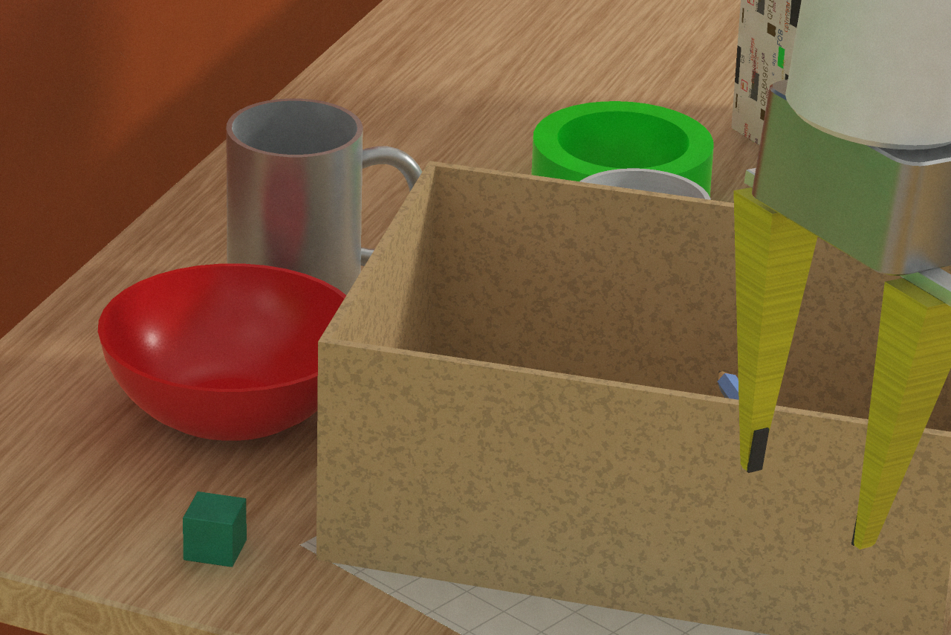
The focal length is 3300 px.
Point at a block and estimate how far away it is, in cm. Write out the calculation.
Pixel: (215, 529)
Opposite edges: (209, 563), (219, 494)
Span in the image = √((219 − 209)² + (563 − 494)²) = 70 px
True span ≈ 3.3 cm
Depth = focal length × true span ÷ span in the image = 3300 × 3.3 ÷ 70 = 155.6 cm
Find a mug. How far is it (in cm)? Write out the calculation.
Pixel: (301, 187)
Opposite edges: (291, 269), (335, 104)
Span in the image = √((335 − 291)² + (269 − 104)²) = 171 px
True span ≈ 9.6 cm
Depth = focal length × true span ÷ span in the image = 3300 × 9.6 ÷ 171 = 185.3 cm
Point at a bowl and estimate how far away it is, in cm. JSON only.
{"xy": [221, 347], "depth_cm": 174.1}
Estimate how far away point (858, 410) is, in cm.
169.9
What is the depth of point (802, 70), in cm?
115.1
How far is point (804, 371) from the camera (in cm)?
169.6
